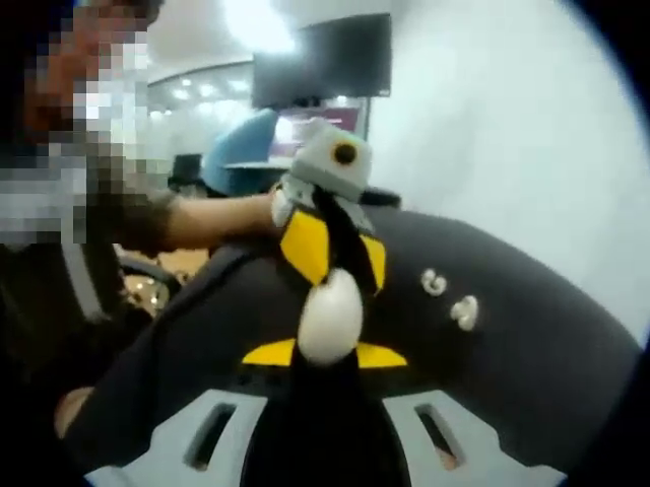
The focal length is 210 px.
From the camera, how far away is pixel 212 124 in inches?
90.88

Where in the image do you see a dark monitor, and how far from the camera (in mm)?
(325, 61), 569 mm

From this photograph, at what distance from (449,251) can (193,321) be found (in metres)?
0.384

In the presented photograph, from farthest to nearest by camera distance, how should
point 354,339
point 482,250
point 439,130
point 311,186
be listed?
point 439,130, point 482,250, point 311,186, point 354,339

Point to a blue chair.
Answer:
(238, 141)

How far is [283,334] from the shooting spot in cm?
13.3

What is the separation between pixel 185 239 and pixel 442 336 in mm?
336

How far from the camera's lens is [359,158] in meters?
0.194

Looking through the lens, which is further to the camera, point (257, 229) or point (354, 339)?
point (257, 229)

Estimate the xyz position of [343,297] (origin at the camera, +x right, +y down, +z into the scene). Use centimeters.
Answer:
(0.8, 2.4, 9.7)

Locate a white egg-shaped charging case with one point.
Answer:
(330, 317)

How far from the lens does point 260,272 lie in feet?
0.693

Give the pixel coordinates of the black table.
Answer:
[528, 345]

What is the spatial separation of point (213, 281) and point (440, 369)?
200mm

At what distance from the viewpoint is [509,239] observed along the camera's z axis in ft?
1.584

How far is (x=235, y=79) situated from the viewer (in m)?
2.066

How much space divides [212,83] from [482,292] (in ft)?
11.261

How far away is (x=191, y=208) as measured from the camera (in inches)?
10.76

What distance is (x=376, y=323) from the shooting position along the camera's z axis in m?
0.153

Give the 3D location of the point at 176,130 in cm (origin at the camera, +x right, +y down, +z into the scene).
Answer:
(-218.9, -168.7, 224.6)

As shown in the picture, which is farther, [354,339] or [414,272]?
[414,272]
